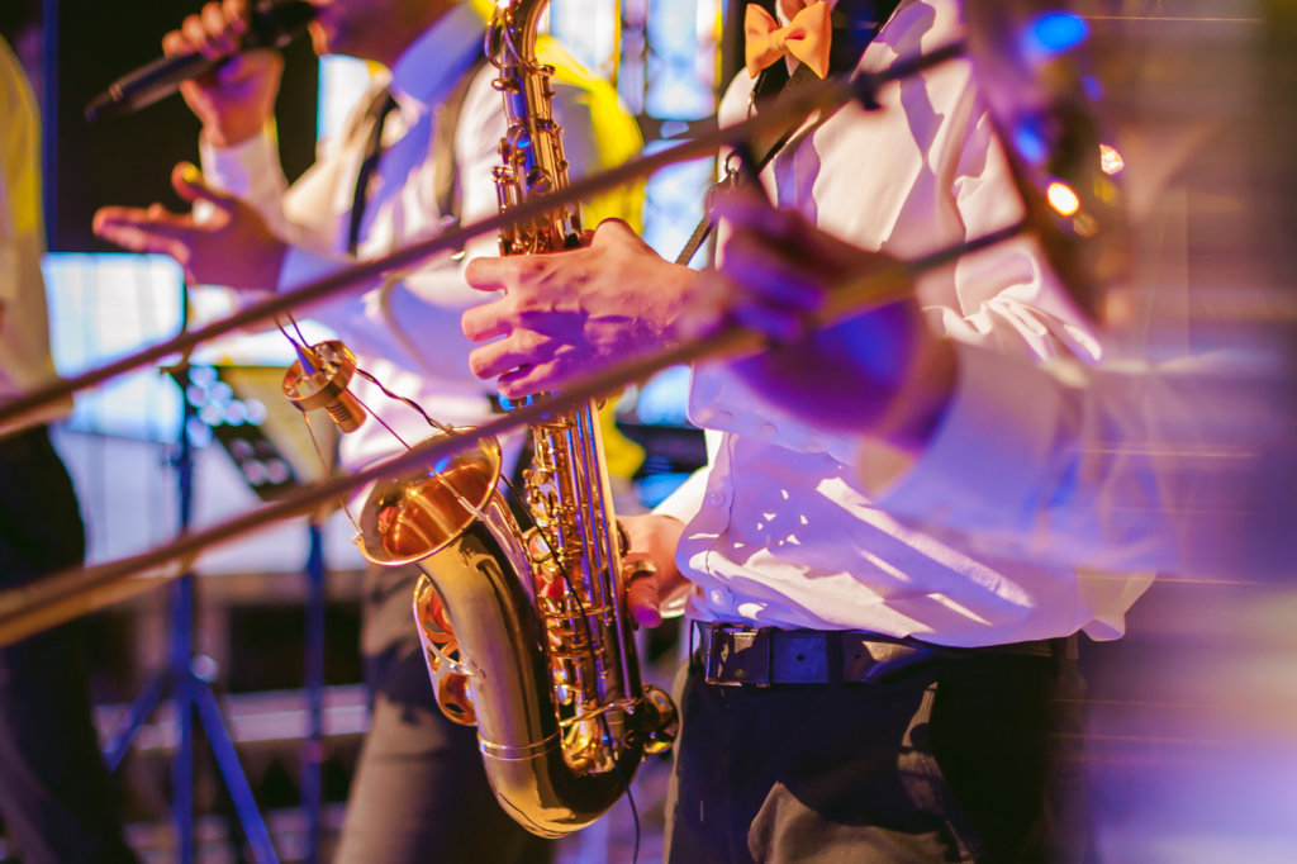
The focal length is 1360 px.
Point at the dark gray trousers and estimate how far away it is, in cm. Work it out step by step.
Location: (883, 767)
Edge pixels: (673, 778), (1078, 755)
Size in pixels = √((1078 − 673)² + (778 − 755)²) = 406 px
Actual size ≈ 34.0 cm
Distance from the camera = focal length × actual size / size in pixels = 1360 × 34.0 / 406 = 113.9 cm
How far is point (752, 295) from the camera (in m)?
0.72
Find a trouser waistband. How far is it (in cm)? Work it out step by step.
Location: (831, 655)
Edge pixels: (694, 655), (1075, 653)
Size in pixels = √((1075 − 694)² + (655 − 653)²) = 381 px
Actual size ≈ 33.1 cm
Distance from the camera = focal length × actual size / size in pixels = 1360 × 33.1 / 381 = 118.2 cm
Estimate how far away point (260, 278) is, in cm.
171.0
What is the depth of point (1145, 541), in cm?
85.1
